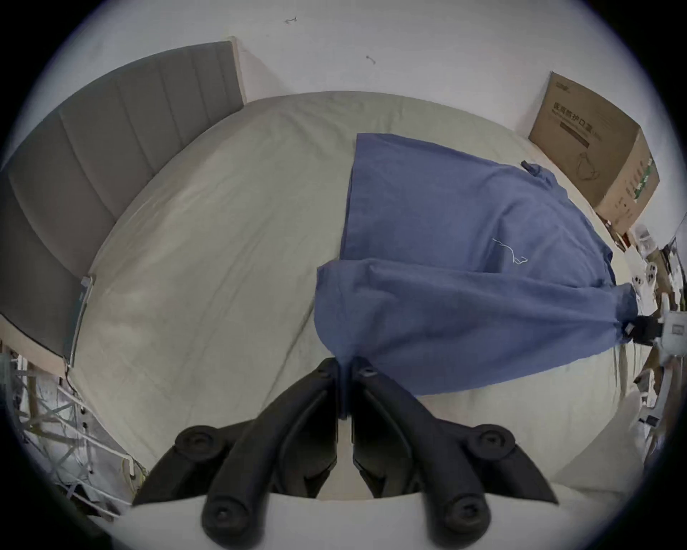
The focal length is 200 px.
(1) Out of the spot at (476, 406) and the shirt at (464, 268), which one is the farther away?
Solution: shirt at (464, 268)
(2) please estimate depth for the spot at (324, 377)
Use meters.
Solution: 0.085
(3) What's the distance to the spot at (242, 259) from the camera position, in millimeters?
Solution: 184
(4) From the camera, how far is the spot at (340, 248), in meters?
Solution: 0.189
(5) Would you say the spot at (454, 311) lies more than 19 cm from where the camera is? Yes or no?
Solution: No.
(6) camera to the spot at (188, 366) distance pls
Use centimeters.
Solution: 12.9
